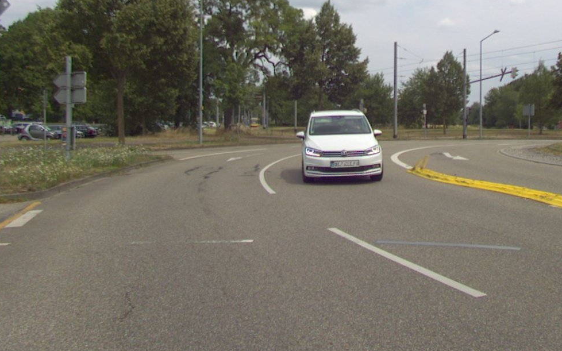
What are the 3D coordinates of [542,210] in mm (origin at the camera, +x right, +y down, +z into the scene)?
(4299, 568, 9160)

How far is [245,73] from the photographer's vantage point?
46.8 metres

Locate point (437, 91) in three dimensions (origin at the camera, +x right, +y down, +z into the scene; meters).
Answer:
(18.12, -9.42, 64.56)

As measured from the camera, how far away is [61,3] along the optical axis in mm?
30578

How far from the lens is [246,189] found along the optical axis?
44.6 ft

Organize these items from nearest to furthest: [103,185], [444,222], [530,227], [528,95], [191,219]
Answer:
[530,227]
[444,222]
[191,219]
[103,185]
[528,95]

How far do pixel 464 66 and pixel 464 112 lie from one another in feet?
14.3

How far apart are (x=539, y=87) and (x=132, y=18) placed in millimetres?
52665

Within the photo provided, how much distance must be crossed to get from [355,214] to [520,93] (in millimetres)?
64021

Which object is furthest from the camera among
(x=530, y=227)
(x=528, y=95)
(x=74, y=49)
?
(x=528, y=95)

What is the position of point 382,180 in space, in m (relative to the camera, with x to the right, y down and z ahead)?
(2.65, 0.13, 14.72)

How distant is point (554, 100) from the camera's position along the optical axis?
189 feet

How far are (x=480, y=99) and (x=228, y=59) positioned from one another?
2507 centimetres

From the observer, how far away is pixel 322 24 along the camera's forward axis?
46.3m

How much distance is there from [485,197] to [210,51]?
4194 centimetres

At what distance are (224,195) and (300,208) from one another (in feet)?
9.43

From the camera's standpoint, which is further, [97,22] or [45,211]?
[97,22]

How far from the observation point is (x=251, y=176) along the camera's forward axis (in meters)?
17.4

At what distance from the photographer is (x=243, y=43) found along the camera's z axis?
163 feet

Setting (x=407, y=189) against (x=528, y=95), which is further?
(x=528, y=95)

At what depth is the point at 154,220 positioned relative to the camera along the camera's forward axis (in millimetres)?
9465

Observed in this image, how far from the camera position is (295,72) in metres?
45.8

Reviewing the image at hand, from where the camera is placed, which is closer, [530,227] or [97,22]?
[530,227]
